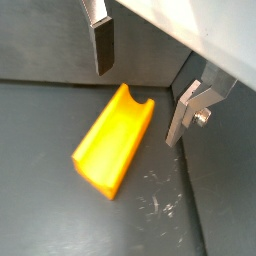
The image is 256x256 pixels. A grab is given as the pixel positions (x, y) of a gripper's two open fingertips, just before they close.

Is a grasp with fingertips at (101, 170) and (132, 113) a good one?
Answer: No

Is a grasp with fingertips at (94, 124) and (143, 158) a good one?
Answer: Yes

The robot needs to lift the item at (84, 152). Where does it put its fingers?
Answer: [[90, 124], [148, 155]]

